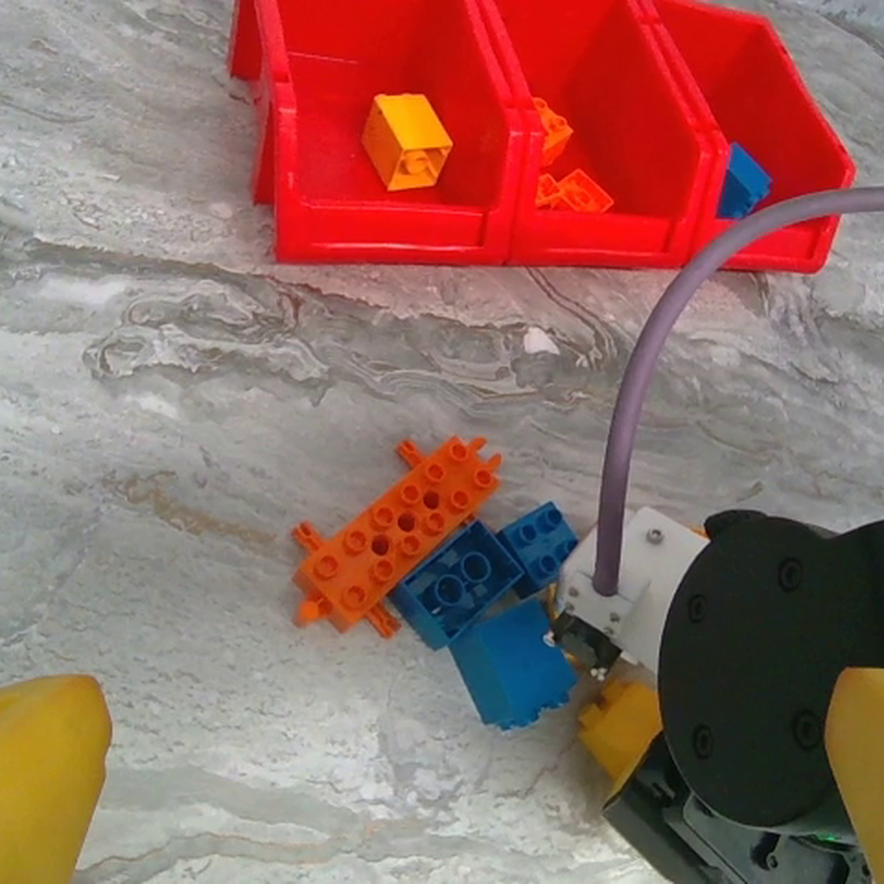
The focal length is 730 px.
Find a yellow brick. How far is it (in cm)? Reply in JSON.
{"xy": [406, 142], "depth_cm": 38.1}
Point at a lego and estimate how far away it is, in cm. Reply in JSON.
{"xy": [472, 571], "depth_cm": 31.1}
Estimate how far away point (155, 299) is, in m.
0.329
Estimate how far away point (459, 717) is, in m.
0.298
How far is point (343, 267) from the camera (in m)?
0.375
